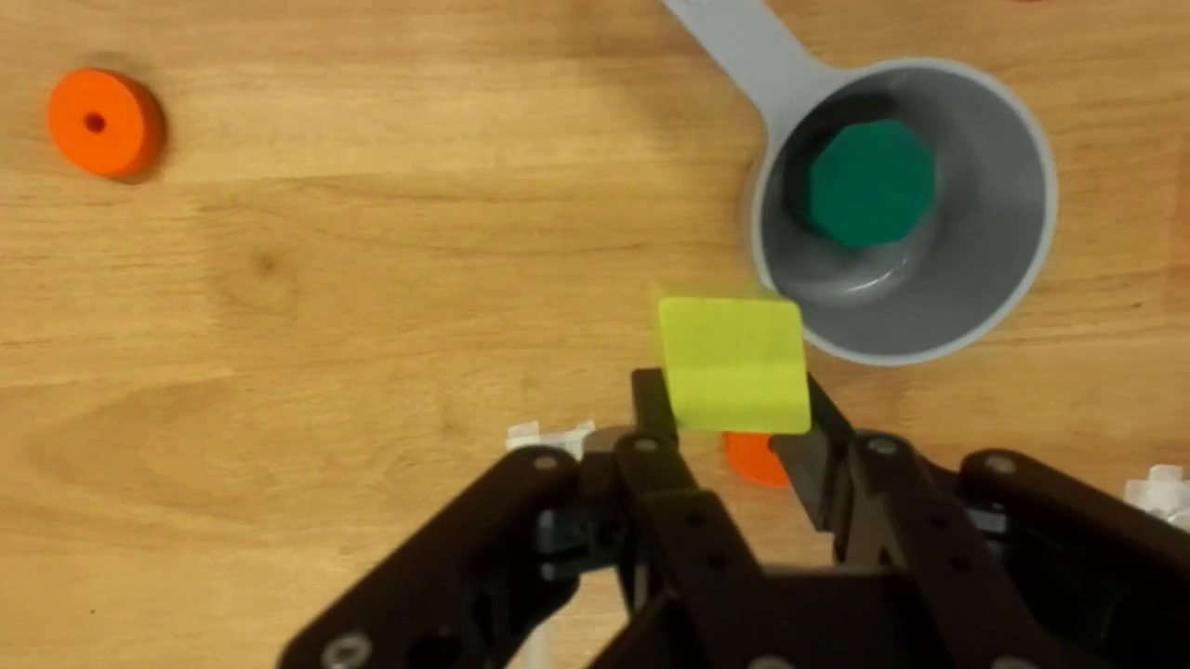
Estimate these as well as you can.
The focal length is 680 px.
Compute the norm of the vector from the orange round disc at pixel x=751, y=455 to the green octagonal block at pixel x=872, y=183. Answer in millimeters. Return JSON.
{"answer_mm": 111}
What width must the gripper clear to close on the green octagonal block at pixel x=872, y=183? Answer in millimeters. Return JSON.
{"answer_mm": 40}
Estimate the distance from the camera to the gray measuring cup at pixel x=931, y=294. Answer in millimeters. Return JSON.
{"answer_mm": 236}
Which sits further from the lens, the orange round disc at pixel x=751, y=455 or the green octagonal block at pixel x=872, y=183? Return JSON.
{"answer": "orange round disc"}
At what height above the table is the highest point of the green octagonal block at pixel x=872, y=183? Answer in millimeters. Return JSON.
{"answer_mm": 38}
